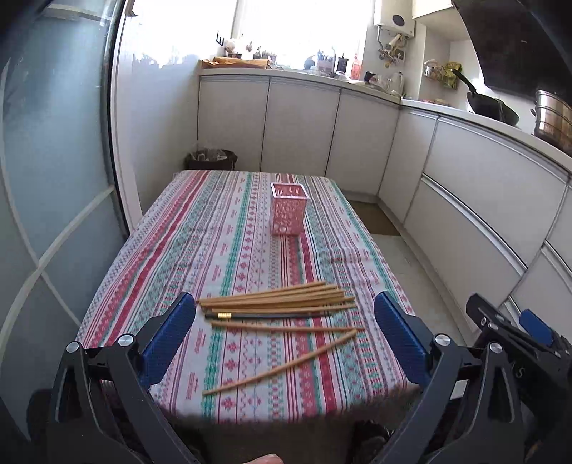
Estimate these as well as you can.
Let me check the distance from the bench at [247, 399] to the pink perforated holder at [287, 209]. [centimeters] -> around 37 centimeters
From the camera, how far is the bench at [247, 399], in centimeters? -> around 21 centimeters
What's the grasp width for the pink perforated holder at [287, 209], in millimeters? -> around 72 millimeters
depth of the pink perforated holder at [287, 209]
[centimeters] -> around 47 centimeters
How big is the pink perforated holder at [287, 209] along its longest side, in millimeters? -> around 127 millimeters
